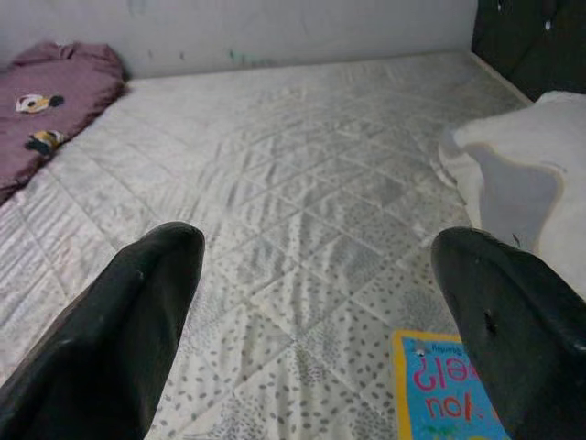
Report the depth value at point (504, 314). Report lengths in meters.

0.071 m

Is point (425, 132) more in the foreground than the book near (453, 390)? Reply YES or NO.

NO

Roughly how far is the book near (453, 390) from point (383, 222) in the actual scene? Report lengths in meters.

0.295 m

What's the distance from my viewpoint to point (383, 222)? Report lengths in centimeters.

63.6 cm

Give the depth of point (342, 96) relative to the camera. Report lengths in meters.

1.078 m

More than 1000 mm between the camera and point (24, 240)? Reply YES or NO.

NO

